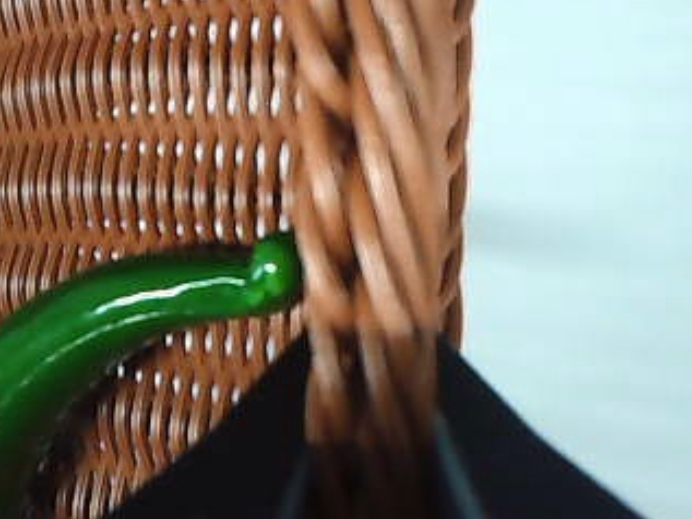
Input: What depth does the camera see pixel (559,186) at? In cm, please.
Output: That's 30.1 cm.
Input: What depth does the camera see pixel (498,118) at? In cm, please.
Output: That's 31.5 cm.
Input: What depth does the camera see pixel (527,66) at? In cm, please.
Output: That's 31.3 cm.
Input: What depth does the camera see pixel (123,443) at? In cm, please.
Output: That's 21.8 cm.
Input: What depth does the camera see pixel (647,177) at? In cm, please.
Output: That's 28.7 cm.
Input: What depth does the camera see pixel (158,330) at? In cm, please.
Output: That's 17.2 cm.
